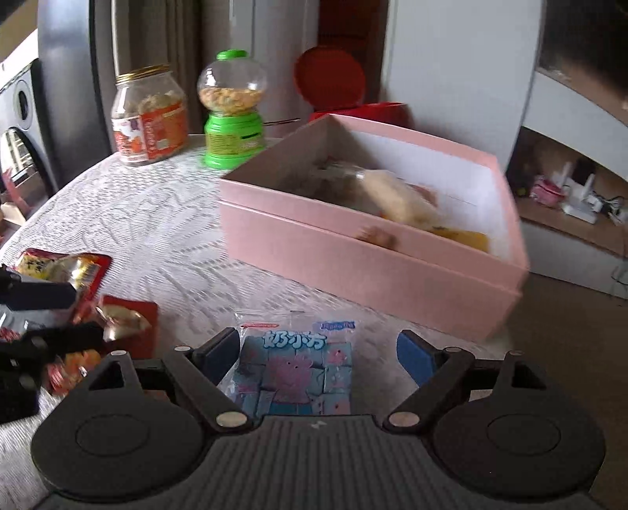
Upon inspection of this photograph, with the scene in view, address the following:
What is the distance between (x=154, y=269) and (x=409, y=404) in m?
0.209

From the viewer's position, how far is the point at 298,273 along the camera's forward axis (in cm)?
19.8

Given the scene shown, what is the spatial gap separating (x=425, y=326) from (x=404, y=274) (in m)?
0.044

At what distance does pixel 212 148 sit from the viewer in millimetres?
331

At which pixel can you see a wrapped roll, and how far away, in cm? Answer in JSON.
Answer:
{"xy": [393, 192], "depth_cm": 20.9}

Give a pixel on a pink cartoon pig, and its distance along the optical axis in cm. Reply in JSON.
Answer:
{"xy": [294, 369], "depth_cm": 12.4}

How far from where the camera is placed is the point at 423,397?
2.55 inches

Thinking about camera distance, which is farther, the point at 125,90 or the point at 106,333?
the point at 125,90

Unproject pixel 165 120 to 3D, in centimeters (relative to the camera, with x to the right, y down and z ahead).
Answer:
(-21.0, -20.0, 33.3)

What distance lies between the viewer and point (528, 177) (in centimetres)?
92.0

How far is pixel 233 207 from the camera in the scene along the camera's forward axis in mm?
184

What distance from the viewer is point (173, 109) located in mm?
335

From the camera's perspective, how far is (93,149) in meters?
0.568

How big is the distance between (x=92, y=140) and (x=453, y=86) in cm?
100.6

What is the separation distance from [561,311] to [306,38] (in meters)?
1.332

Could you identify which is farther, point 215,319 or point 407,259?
point 215,319

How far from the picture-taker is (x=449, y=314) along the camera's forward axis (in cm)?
16.3

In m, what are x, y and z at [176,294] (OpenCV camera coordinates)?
(-0.099, 0.021, 0.190)

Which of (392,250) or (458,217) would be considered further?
(458,217)

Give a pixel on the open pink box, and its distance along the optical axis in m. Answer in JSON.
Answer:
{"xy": [353, 267], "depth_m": 0.174}
